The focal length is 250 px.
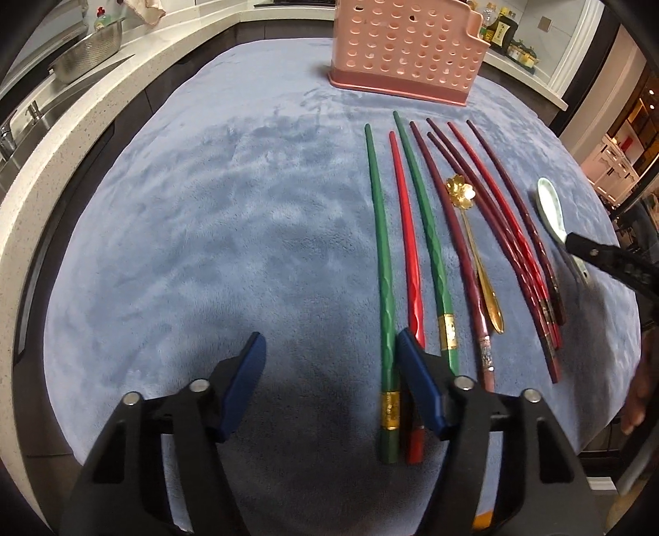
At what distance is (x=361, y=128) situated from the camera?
0.193m

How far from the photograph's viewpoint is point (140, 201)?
0.138 m

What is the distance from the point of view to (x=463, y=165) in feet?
0.610

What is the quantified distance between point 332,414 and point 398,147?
0.631 feet

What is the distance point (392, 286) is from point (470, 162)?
15.7cm

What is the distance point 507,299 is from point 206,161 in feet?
0.759

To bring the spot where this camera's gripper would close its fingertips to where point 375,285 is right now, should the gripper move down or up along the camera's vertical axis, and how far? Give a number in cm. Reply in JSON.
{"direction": "up", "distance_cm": 2.6}

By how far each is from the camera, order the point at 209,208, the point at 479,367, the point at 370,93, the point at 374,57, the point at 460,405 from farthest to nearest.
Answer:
the point at 370,93
the point at 374,57
the point at 209,208
the point at 479,367
the point at 460,405

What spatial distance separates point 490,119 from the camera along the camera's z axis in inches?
9.72

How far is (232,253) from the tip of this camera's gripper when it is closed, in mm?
68

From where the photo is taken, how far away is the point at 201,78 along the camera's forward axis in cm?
25.6

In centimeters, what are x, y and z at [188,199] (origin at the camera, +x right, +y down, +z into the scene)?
(-9.2, -4.4, 14.2)

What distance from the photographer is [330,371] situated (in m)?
0.113

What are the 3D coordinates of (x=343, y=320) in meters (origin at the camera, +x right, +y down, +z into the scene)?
(0.007, 0.026, 0.124)

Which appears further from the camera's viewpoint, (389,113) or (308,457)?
(389,113)

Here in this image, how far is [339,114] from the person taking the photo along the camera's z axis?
0.658ft

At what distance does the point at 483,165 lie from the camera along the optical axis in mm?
189

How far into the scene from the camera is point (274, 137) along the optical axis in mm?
177

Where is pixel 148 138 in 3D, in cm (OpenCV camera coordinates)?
(-18.1, -12.9, 18.0)

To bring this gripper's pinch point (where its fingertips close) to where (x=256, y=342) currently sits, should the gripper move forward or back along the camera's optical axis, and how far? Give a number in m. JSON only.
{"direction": "back", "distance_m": 0.030}

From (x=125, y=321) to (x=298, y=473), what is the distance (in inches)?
4.86

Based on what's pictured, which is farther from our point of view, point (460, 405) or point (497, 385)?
point (497, 385)

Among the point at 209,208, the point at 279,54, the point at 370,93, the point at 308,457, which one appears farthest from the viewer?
the point at 279,54

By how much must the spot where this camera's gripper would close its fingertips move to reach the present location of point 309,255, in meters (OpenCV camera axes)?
(-0.011, -0.042, 0.005)

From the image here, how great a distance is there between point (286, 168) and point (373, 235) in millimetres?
75

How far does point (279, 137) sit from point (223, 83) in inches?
6.83

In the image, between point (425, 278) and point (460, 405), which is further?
point (425, 278)
